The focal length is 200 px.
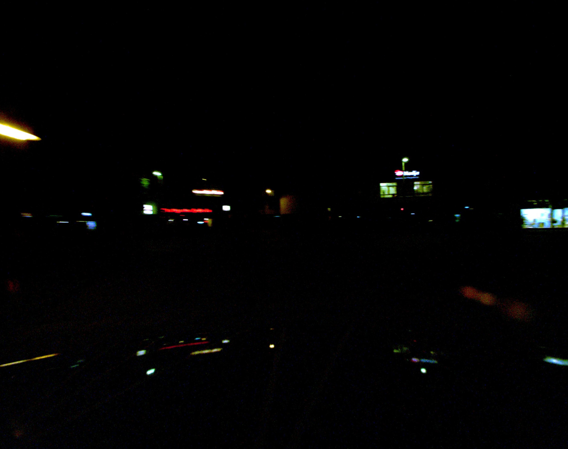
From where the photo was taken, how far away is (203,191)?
1289 inches

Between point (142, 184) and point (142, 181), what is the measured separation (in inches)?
21.4

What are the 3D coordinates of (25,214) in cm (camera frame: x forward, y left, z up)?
(3288, 4279, 209)

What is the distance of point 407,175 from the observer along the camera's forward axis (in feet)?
81.0

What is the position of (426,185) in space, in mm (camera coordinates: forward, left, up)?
(24542, -17409, 5117)

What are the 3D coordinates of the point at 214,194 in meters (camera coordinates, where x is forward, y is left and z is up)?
(33.87, 12.03, 5.52)

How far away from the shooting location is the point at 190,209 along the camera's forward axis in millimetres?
31947

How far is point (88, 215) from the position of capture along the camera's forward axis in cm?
3069

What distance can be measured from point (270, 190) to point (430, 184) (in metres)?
26.9

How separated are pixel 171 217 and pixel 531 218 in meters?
47.4

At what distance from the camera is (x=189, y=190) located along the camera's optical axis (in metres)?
31.9

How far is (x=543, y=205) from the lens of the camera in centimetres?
2676

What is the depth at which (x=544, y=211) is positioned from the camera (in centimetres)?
2321

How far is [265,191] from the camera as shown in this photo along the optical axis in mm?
49542

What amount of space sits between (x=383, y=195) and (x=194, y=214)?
2797 cm

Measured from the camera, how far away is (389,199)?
985 inches
